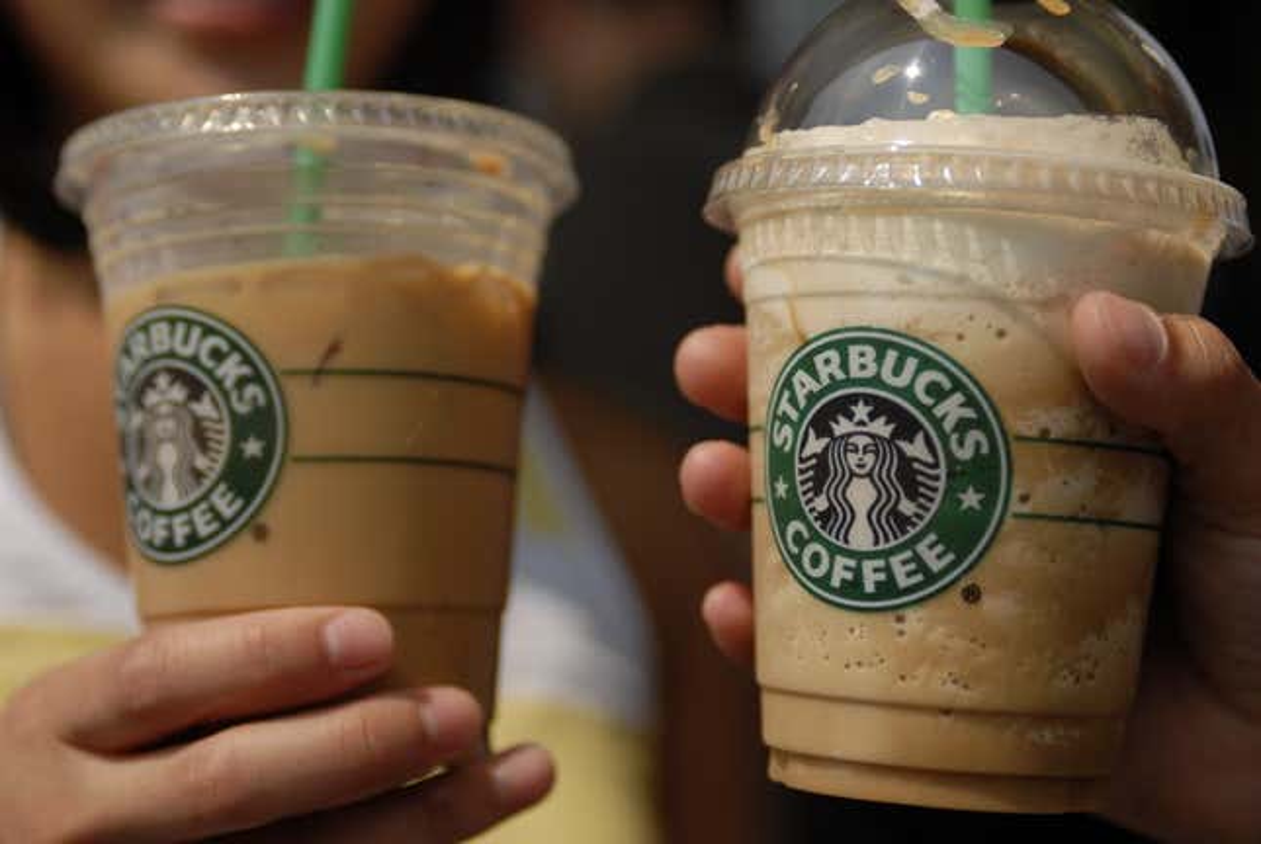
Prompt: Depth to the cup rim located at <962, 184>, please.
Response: 40.4 cm

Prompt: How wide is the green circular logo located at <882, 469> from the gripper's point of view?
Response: 5.1 cm

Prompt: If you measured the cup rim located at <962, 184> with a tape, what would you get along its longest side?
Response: 9.6 cm

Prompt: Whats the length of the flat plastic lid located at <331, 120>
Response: 10.0 cm

